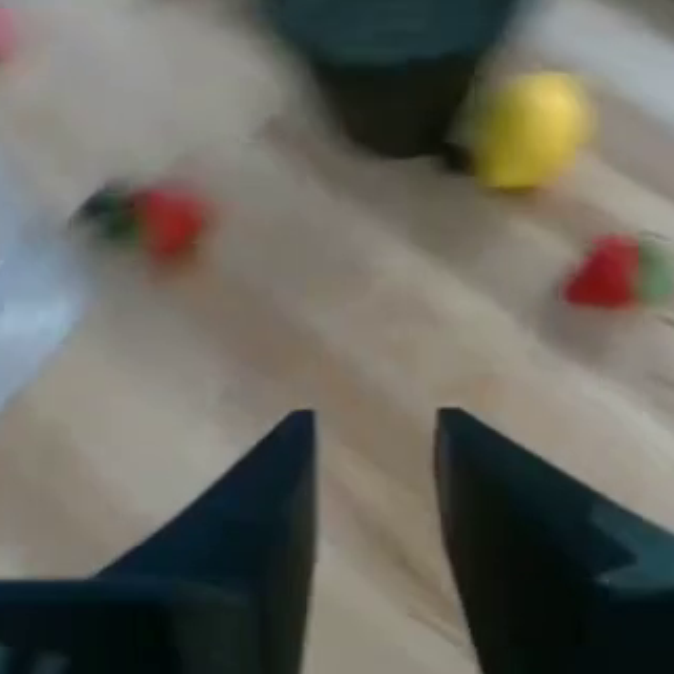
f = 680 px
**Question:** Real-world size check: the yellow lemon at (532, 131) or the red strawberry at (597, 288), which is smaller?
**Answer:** The red strawberry.

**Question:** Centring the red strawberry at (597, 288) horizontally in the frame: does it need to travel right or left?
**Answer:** Left.

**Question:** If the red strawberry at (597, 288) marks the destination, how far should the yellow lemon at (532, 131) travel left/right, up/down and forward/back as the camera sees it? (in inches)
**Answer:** Right: 1in / down: 3in / forward: 0in.

